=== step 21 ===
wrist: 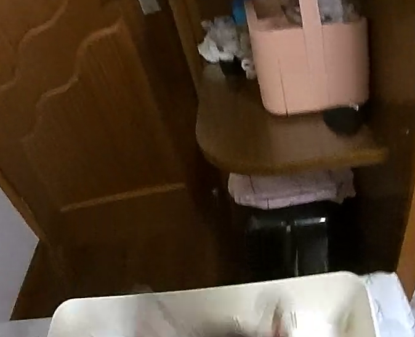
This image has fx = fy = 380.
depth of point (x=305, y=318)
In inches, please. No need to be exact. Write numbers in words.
fourteen inches

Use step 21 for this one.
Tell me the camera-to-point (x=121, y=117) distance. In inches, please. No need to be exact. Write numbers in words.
forty-five inches

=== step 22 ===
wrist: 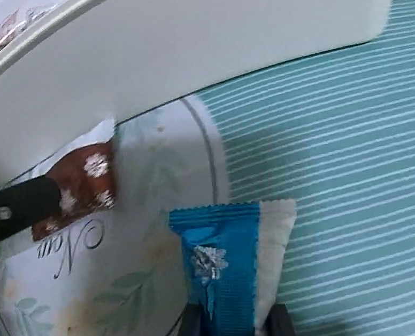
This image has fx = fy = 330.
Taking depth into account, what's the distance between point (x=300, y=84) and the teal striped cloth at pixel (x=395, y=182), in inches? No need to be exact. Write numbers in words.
three inches

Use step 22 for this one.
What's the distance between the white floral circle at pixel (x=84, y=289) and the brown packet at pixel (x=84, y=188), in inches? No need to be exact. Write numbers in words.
two inches

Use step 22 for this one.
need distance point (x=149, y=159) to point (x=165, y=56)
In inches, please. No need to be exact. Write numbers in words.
two inches

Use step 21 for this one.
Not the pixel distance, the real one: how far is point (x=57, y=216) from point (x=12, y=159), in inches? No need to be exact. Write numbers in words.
twelve inches

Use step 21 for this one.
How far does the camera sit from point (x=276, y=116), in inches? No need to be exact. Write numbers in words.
twenty-four inches

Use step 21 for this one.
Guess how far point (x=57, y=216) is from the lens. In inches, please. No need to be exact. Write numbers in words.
fifty-seven inches

